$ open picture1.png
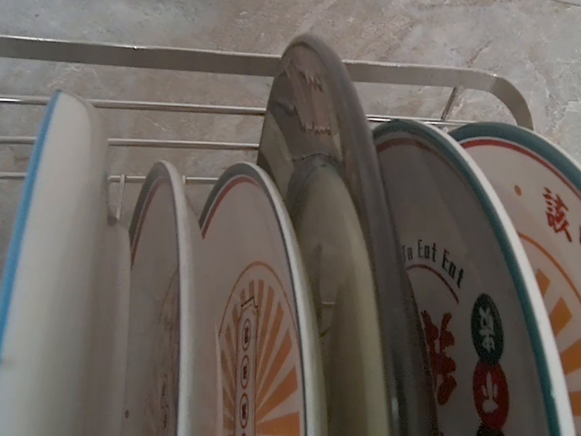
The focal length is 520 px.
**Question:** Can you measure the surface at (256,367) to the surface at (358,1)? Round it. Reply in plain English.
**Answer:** The estimated distance from the surface at (358,1) to the surface at (256,367) is 27 cm.

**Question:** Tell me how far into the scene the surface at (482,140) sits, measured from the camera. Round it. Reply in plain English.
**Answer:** The distance from the camera to the surface at (482,140) comes out to 16 cm.

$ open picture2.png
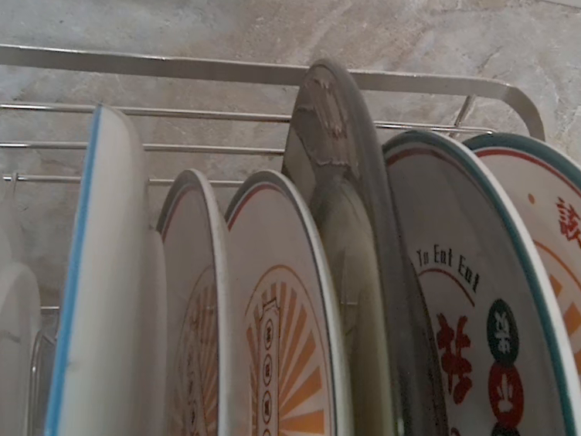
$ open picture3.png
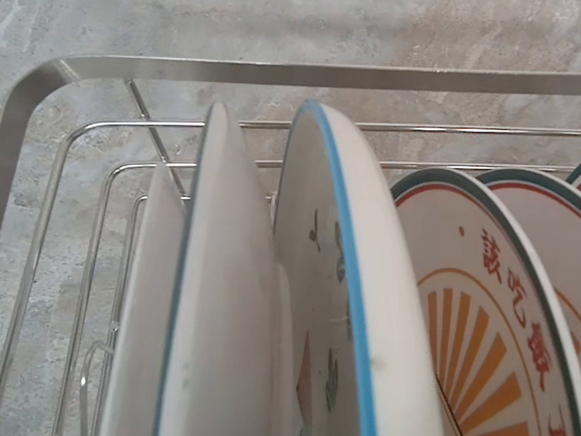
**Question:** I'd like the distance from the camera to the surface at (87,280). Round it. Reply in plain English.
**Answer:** The surface at (87,280) has a depth from the camera of 31 cm.

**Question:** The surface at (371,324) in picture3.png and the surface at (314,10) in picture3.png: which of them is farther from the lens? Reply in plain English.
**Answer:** Of the two, the surface at (371,324) in picture3.png and the surface at (314,10) in picture3.png, the farther is the surface at (314,10) in picture3.png.

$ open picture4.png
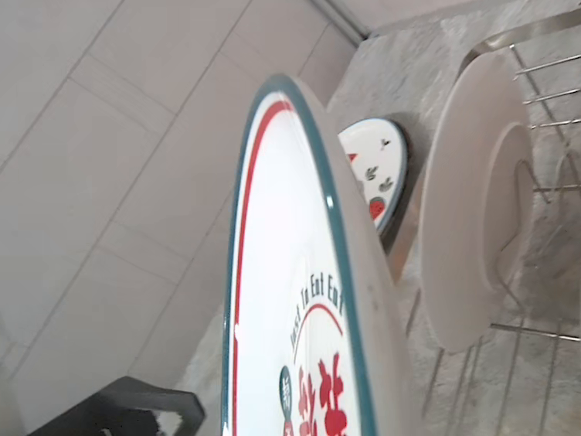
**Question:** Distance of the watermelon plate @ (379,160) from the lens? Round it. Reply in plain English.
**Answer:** The camera is separated from the watermelon plate @ (379,160) by 60 cm.

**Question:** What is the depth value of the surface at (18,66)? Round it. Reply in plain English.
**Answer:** The distance between the lens and the surface at (18,66) is 72 cm.

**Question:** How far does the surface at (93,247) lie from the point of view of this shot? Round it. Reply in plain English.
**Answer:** From the lens, the surface at (93,247) is about 78 cm away.

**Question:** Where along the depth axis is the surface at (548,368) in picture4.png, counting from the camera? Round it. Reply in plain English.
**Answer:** The camera is separated from the surface at (548,368) in picture4.png by 34 cm.

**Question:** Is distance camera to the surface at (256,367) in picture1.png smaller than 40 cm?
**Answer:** Yes.

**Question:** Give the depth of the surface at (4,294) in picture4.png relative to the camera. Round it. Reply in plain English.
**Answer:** The photo places the surface at (4,294) in picture4.png at a depth of 74 cm.

